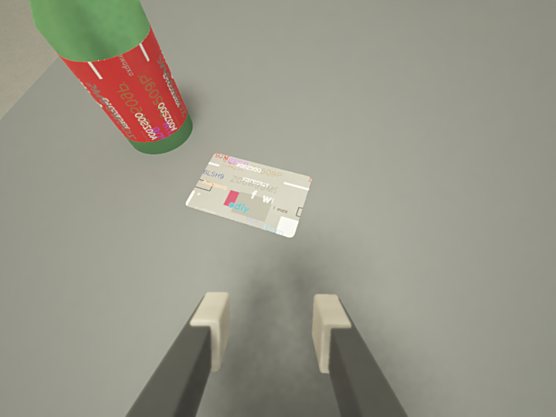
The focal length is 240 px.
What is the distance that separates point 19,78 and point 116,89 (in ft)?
7.884

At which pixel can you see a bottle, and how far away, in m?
(118, 67), 0.143 m

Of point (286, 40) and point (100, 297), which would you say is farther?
point (286, 40)

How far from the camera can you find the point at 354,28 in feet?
0.952

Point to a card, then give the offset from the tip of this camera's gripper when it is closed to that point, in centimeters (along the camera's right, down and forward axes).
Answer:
[251,194], offset (-1.8, -4.8, 10.1)

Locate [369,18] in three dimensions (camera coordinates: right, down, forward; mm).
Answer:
(115, -237, 300)

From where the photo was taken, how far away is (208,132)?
0.218 m

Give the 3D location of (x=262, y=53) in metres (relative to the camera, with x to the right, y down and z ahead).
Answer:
(-0.017, -0.175, 0.271)

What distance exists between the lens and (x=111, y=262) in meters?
0.164

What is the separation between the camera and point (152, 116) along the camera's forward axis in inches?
6.93

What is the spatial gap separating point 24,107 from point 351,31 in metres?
0.363

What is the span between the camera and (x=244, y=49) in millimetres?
276

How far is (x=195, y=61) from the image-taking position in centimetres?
26.7

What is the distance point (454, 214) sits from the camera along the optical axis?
17.5 cm

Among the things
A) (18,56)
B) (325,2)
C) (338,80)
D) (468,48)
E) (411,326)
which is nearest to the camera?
(411,326)

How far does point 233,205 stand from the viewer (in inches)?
7.15

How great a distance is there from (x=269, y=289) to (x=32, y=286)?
0.512ft

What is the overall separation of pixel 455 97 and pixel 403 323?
219 millimetres

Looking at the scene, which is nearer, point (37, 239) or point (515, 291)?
point (515, 291)
